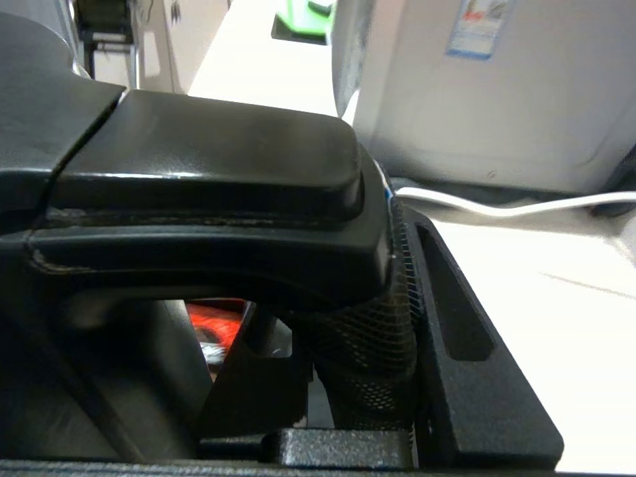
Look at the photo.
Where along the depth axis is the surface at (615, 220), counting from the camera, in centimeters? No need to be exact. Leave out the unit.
56
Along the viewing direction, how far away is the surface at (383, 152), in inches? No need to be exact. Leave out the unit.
19
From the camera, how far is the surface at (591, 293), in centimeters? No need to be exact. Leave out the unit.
47
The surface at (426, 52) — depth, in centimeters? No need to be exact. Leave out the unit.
41
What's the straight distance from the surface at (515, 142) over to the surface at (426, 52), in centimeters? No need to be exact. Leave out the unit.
16
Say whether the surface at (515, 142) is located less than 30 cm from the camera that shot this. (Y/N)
N
